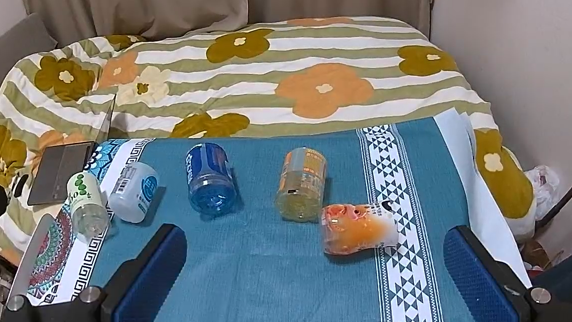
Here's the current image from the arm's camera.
Which is horizontally closer to the left edge of the image, the orange-red cup near (357, 228) or the blue cup near (211, 178)?
Answer:
The blue cup
Would cropping away the right half of this picture keep the green-dotted white cup near (87, 206) in view?
Answer:
Yes
From the camera's viewpoint, on which side of the blue cup near (211, 178) is the green-dotted white cup near (87, 206) not located: left or right?
Answer:
Right
If this photo were turned upside down, would the orange-red cup near (357, 228) show up to the right or left of the white barcode cup near (137, 185)?
Answer:
Left
